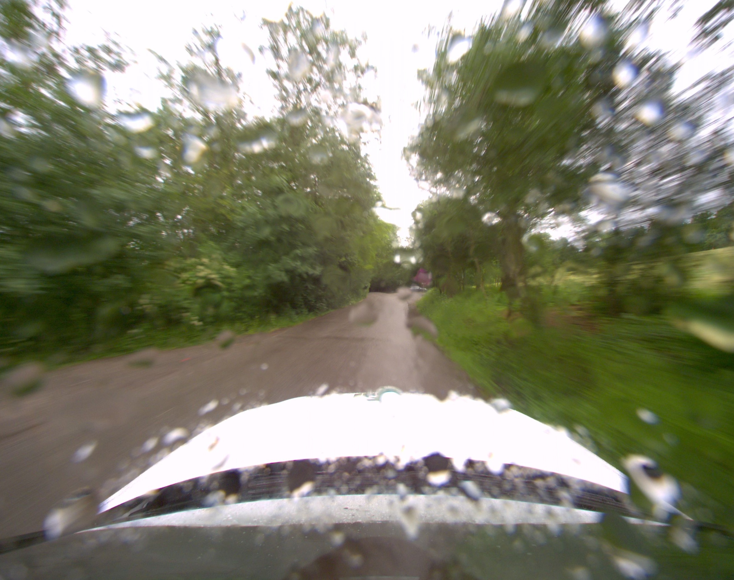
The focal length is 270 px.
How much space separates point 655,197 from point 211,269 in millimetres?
12912

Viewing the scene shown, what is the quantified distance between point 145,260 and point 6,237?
3.15m

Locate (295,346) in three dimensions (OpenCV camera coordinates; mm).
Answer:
(-2218, 1661, 7930)

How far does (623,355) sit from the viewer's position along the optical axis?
401 centimetres

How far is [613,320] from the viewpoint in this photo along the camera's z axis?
5565mm

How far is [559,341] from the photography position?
4.97 metres

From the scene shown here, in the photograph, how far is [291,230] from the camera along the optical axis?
14.1 meters

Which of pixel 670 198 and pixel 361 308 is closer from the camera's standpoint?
pixel 670 198

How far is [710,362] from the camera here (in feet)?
9.05

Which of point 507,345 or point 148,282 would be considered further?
point 148,282

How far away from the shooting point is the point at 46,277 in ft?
25.3

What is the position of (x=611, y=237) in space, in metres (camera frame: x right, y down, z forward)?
(5.03, -1.07, 5.78)

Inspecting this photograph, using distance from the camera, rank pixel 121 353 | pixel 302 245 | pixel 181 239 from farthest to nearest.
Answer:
pixel 302 245
pixel 181 239
pixel 121 353

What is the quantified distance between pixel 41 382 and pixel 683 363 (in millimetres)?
11451

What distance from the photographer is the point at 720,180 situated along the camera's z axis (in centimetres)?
444

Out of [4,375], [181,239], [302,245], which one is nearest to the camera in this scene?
[4,375]

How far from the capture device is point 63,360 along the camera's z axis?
27.9 ft

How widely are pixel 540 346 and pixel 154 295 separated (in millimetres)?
12846

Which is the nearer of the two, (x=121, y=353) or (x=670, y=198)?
(x=670, y=198)

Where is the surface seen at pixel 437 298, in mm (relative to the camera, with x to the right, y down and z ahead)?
(4586, 693, 19235)

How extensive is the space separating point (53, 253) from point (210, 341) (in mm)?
4971

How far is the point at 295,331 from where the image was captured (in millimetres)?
11098

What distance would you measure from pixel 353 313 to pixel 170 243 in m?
10.6
